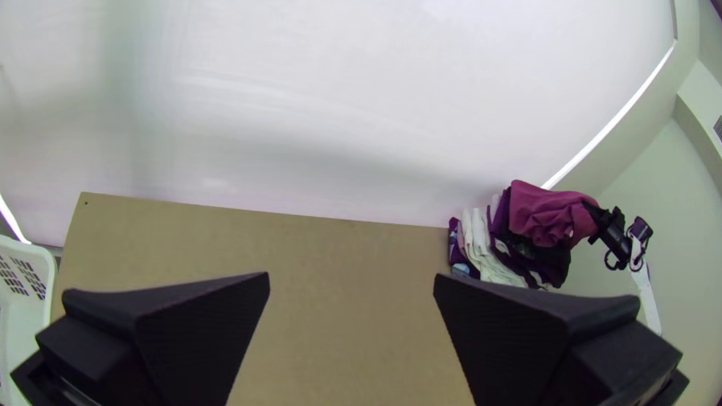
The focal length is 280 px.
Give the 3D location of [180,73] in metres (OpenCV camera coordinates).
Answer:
(-0.265, -0.195, 0.315)

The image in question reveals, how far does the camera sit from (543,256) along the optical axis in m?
0.598

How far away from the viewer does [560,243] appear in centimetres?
62.2

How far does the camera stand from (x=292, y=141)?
0.492 meters

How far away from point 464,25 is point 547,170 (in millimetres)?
785

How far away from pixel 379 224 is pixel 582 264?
1.514m

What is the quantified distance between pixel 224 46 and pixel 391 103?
30.3 cm

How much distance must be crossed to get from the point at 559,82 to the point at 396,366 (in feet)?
2.509

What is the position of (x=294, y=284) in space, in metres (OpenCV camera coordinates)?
(-0.120, 0.147, 0.478)

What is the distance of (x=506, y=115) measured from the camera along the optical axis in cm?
58.7

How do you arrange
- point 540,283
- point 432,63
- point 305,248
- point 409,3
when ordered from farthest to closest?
point 540,283
point 305,248
point 432,63
point 409,3

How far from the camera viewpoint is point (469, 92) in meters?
0.505

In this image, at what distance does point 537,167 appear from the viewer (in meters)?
0.854

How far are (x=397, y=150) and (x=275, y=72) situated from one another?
12.32 inches

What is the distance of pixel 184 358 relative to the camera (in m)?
0.049

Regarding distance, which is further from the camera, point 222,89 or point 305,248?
point 305,248

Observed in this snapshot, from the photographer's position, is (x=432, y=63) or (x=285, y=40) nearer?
(x=285, y=40)

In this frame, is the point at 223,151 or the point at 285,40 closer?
the point at 285,40

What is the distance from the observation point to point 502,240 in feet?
2.005

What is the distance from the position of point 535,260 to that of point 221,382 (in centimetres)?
73.8

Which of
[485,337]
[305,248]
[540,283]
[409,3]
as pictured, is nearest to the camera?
[485,337]

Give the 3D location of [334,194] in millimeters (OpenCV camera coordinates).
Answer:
(-63, -21, 649)

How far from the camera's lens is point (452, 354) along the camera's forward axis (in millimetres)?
536
